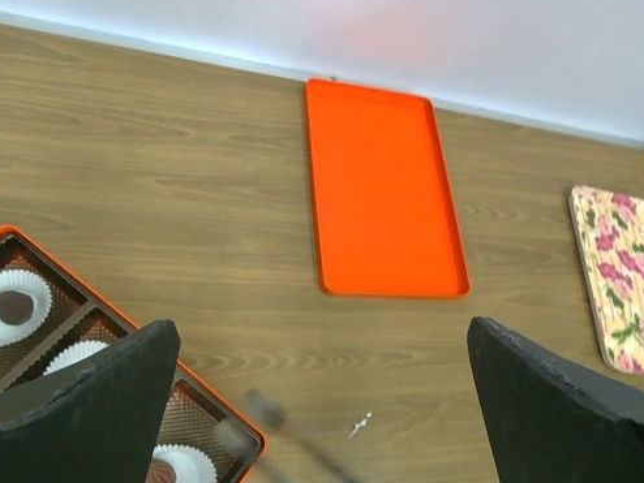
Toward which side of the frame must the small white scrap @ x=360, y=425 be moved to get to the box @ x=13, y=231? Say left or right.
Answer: left
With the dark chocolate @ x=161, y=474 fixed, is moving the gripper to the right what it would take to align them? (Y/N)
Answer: N
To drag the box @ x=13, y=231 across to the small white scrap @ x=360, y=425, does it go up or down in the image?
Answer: down
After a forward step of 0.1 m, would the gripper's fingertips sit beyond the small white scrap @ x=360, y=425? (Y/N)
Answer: N
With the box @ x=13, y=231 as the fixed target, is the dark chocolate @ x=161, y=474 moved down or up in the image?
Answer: up
